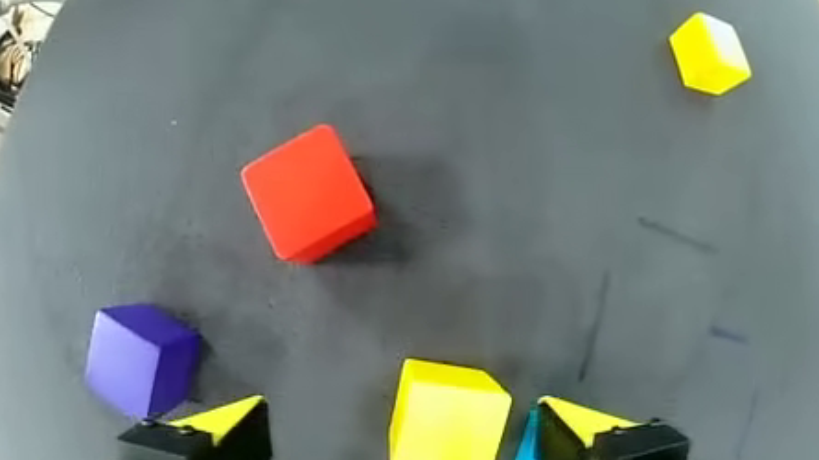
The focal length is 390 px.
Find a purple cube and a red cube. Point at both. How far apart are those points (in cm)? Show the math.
Purple cube: pixel (140, 363), depth ≈ 9.6 cm
Red cube: pixel (313, 205), depth ≈ 10.2 cm
Difference across the image ≈ 7.4 cm
Depth difference = 10.2 − 9.6 = 0.6 cm
Straight-line distance = √(difference across the image² + depth difference²) = √(7.4² + 0.6²) = 7.4 cm
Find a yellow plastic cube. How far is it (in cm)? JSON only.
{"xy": [705, 45], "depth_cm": 12.2}
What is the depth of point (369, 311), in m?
0.132
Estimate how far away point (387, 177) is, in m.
0.134
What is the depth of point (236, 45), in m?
0.131
